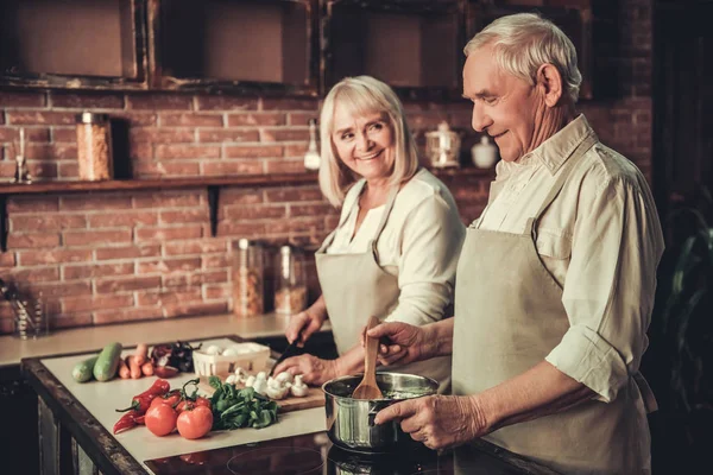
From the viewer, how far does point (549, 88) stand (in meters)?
1.75

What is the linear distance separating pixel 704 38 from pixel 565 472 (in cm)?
390

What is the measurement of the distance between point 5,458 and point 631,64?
3.74 metres

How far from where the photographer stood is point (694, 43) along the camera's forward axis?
4.99 meters

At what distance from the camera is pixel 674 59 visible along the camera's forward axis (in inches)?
197

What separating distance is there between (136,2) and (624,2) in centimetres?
270

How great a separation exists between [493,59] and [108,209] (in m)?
2.37

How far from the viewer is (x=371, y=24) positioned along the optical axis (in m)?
4.28

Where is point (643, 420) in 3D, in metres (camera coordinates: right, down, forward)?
(0.60, 0.38, 1.81)

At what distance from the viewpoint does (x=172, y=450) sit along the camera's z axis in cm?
183

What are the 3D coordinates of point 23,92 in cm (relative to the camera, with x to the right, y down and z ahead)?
(-133, -58, 346)

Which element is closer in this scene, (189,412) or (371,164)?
(189,412)

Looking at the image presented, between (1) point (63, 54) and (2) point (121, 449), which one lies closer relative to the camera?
(2) point (121, 449)

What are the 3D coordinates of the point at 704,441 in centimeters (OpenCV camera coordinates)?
(177, 104, 440)

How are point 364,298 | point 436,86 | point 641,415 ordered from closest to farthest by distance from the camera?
point 641,415, point 364,298, point 436,86

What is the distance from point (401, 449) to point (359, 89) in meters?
1.26

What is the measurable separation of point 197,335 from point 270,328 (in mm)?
298

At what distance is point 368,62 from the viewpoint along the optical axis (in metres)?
4.29

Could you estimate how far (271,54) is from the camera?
4.02 metres

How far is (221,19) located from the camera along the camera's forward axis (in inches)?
153

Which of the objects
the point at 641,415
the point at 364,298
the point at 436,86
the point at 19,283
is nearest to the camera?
the point at 641,415

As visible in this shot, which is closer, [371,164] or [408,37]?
[371,164]

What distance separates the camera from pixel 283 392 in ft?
7.06
